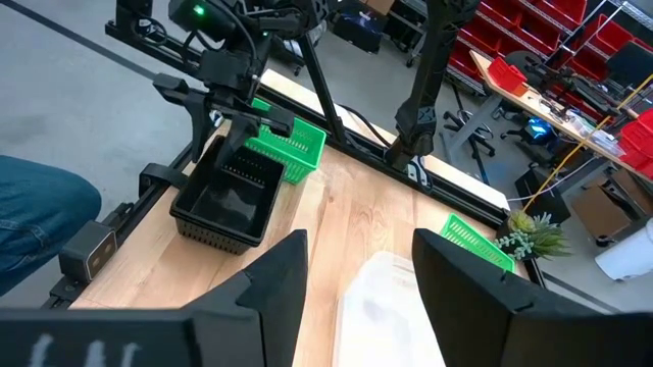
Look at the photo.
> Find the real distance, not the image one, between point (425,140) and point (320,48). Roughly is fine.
The vector from point (425,140) to point (320,48) has a length of 9 ft.
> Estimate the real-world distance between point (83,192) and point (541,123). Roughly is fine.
The distance from point (83,192) to point (541,123) is 13 ft.
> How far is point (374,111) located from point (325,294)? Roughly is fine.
A string stretched from point (374,111) to point (325,294) would measure 8 ft.
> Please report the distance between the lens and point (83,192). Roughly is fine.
From the lens, point (83,192) is about 2 ft away.
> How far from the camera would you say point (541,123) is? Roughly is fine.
Looking through the camera, point (541,123) is about 11 ft away.
